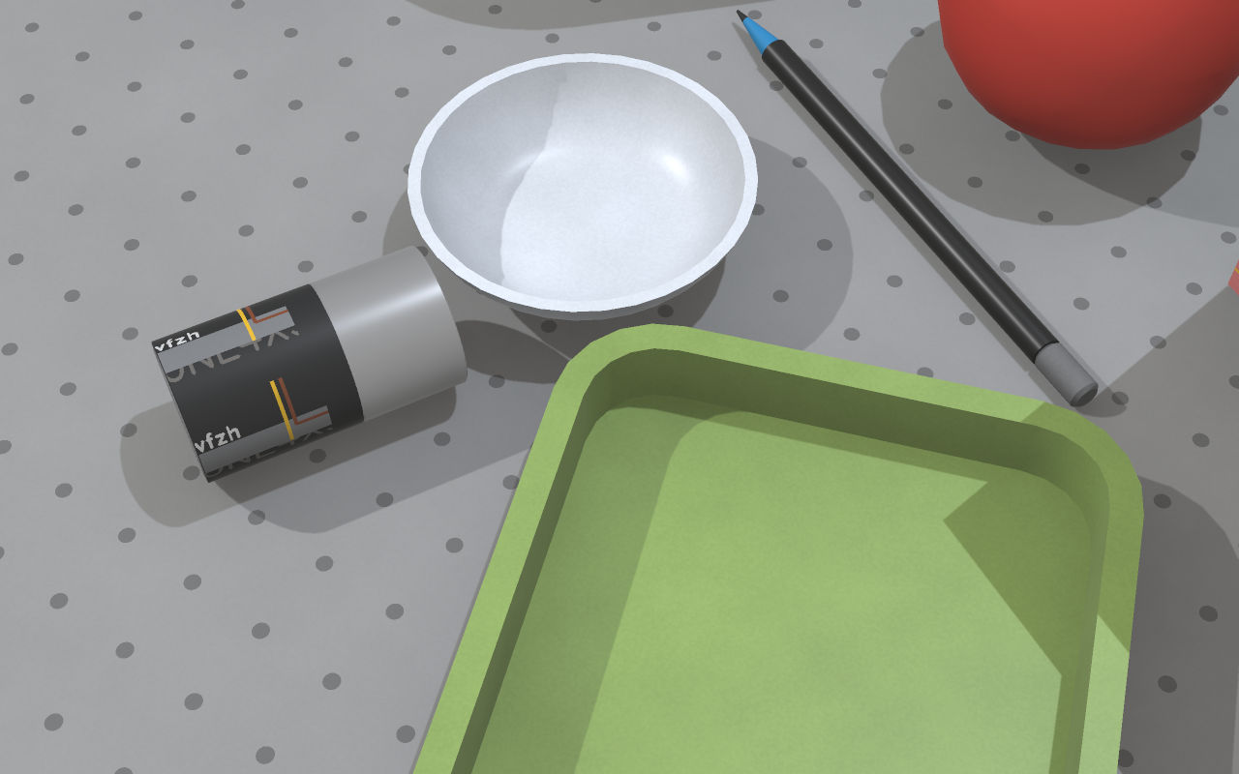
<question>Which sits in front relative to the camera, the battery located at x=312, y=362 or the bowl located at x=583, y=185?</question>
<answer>the battery</answer>
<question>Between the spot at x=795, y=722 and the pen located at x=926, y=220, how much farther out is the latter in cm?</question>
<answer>7.2 cm</answer>
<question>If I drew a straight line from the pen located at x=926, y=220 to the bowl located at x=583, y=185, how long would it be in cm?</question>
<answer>8.5 cm</answer>
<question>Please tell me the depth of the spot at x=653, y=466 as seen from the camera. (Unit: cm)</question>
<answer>36.9 cm</answer>
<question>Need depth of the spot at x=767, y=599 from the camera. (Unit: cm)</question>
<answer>34.9 cm</answer>
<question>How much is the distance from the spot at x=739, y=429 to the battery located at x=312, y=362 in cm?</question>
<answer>9.5 cm</answer>
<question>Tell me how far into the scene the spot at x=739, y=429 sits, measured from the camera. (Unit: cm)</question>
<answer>37.5 cm</answer>
